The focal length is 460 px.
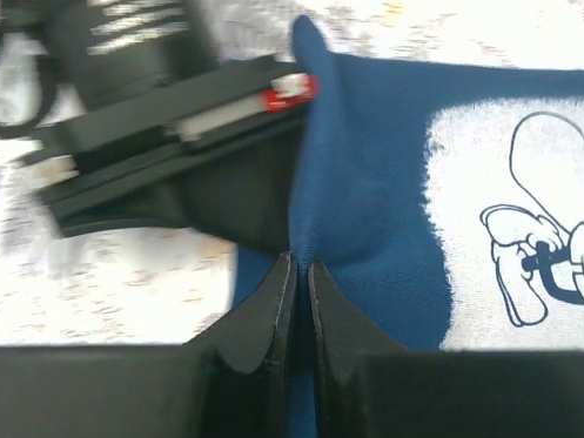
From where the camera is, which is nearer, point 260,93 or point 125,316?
point 260,93

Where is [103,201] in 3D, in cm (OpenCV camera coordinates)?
(-6.1, -0.6, 15.1)

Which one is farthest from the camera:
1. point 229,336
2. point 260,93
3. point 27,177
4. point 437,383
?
point 27,177

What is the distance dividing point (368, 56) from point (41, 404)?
0.227 m

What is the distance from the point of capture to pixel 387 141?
0.225 m

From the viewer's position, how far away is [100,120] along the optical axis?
14.1cm

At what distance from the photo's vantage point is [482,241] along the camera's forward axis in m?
0.221

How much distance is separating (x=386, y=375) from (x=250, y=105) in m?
0.132

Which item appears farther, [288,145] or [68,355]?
[288,145]

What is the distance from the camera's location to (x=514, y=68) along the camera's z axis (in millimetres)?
227

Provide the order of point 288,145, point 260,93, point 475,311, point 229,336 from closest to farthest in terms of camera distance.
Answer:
point 229,336 < point 260,93 < point 288,145 < point 475,311

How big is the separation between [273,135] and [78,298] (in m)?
0.135

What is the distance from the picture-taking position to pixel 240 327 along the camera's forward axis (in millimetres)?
89

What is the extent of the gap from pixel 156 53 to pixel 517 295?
0.191 metres

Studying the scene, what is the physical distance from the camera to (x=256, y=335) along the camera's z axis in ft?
0.278

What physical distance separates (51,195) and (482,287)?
0.607 feet

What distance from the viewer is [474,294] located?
0.216m

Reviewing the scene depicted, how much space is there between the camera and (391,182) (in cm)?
22.3

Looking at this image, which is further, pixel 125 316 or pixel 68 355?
pixel 125 316

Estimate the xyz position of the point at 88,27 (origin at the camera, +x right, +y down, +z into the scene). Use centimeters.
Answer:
(-6.5, -6.2, 14.7)

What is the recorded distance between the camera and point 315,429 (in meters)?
0.139

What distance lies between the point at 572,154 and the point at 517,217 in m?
0.044

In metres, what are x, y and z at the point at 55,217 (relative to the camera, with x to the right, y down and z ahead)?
(-0.073, 0.000, 0.144)
